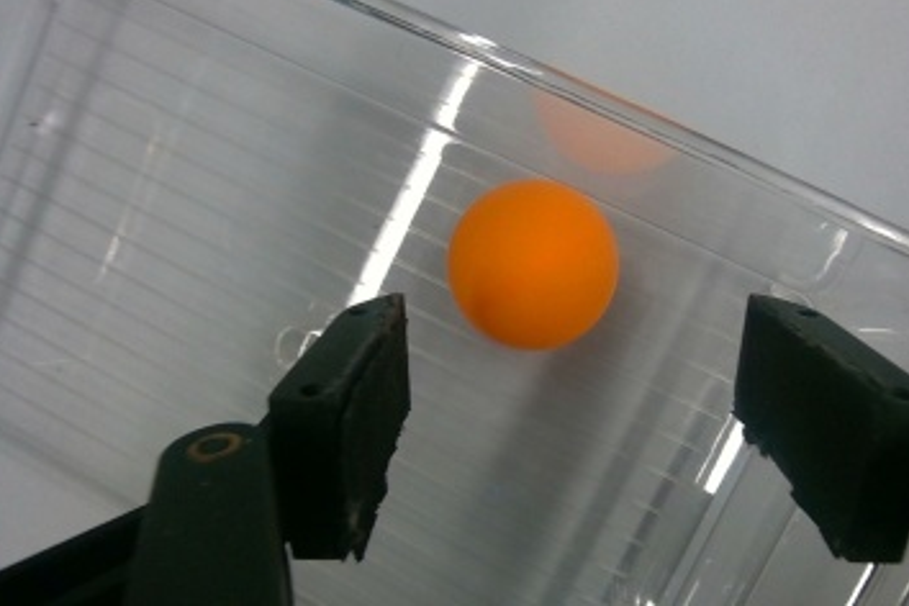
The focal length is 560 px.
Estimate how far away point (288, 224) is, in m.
0.169
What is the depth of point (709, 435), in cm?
15.6
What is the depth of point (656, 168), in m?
0.156
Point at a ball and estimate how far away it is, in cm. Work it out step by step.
Position in the image: (535, 263)
Endpoints: (473, 324), (595, 203)
Span in pixels = sqrt((595 - 473)^2 + (324 - 203)^2) = 172 px
True span ≈ 4.0 cm
Distance from the camera = focal length * true span / span in pixels = 560 * 4.0 / 172 = 13.0 cm
